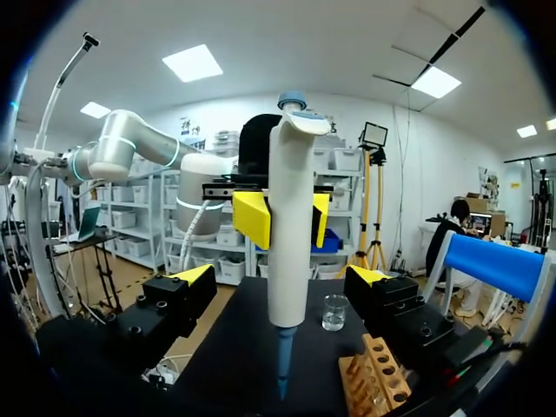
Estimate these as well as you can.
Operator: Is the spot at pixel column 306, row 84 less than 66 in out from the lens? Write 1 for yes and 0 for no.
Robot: 0
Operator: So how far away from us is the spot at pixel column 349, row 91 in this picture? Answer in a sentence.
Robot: The distance from the camera to the spot at pixel column 349, row 91 is 2.172 m.
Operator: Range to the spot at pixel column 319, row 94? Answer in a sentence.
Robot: From where the picture was taken, the spot at pixel column 319, row 94 is about 2.314 m away.
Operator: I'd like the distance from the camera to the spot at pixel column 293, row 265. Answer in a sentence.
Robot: The z-distance from the camera to the spot at pixel column 293, row 265 is 0.097 m.
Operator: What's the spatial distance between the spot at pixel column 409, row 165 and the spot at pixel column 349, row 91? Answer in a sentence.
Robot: Taking depth into account, the spot at pixel column 409, row 165 and the spot at pixel column 349, row 91 are 1.412 m apart.
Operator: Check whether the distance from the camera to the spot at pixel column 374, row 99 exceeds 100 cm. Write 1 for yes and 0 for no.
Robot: 1
